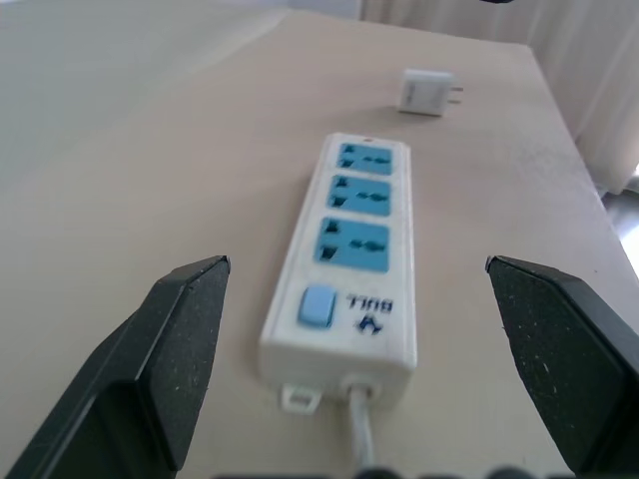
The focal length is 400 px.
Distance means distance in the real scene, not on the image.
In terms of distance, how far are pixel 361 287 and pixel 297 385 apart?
1.82 inches

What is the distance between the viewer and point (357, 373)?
0.458ft

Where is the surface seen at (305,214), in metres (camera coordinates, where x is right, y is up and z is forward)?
(-0.007, 0.013, 0.188)

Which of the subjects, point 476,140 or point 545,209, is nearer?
point 545,209

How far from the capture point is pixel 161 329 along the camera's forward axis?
65 millimetres

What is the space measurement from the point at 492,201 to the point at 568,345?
0.23 metres

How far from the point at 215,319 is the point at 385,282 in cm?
8.1

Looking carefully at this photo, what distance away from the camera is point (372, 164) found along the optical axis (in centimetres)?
22.5

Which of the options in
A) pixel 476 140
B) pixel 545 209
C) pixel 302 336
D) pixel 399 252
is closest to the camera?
pixel 302 336

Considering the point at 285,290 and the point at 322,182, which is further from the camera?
the point at 322,182

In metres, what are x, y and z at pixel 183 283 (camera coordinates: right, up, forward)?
(-0.027, -0.008, 0.076)

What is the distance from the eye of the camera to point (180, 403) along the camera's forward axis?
70mm

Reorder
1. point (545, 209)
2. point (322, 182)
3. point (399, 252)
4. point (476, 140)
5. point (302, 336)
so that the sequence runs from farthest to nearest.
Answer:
point (476, 140)
point (545, 209)
point (322, 182)
point (399, 252)
point (302, 336)

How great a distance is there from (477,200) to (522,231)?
0.126 ft

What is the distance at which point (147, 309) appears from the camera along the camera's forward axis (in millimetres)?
70

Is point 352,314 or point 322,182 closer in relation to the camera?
point 352,314

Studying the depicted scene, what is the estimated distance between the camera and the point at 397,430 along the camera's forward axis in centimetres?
15.4

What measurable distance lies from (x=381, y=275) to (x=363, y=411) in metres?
0.05

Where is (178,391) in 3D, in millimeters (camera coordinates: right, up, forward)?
(-25, -27, 69)

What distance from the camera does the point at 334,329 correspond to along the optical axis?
139 mm

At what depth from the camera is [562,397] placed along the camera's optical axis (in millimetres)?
72

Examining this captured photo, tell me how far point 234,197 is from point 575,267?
0.706 ft

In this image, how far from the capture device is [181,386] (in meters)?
0.07
